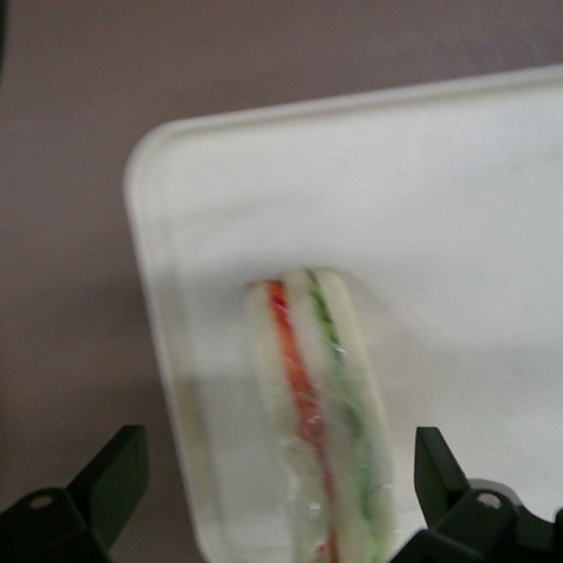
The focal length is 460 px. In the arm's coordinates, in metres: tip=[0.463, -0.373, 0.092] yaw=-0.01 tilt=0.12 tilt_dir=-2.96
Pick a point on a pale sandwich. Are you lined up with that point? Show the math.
Pale sandwich: pixel (321, 411)
Spot straight below the gripper: (297, 399)
Gap right in the picture ≈ 0.011 m
Gap up in the picture ≈ -0.004 m
Picture right, in the arm's axes = (cos(yaw), sin(yaw)) = (cos(-0.01), sin(-0.01)) = (1.000, -0.010)
Picture up, in the arm's axes = (-sin(yaw), cos(yaw)) = (0.010, 1.000)
Move = gap right × picture right + gap up × picture up = 0.011 × (1.000, -0.010) + (-0.004) × (0.010, 1.000) = (0.011, -0.004) m
New position = tip + move = (0.463, -0.373) + (0.011, -0.004) = (0.474, -0.377) m
Distance to move = √(0.011² + (-0.004)²) = 0.012 m
Lined up (within 0.02 m)? 0.012 < 0.02, so yes
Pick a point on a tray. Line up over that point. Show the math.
Tray: pixel (528, 223)
Spot straight below the gripper: (297, 399)
Gap right in the picture ≈ 0.106 m
Gap up in the picture ≈ 0.070 m
Picture right, in the arm's axes = (cos(yaw), sin(yaw)) = (cos(-0.01), sin(-0.01)) = (1.000, -0.010)
Picture up, in the arm's axes = (-sin(yaw), cos(yaw)) = (0.010, 1.000)
Move = gap right × picture right + gap up × picture up = 0.106 × (1.000, -0.010) + 0.070 × (0.010, 1.000) = (0.107, 0.069) m
New position = tip + move = (0.463, -0.373) + (0.107, 0.069) = (0.570, -0.304) m
Distance to move = √(0.107² + 0.069²) = 0.127 m
Already lined up (within 0.02 m)? 0.127 ≥ 0.02, so no
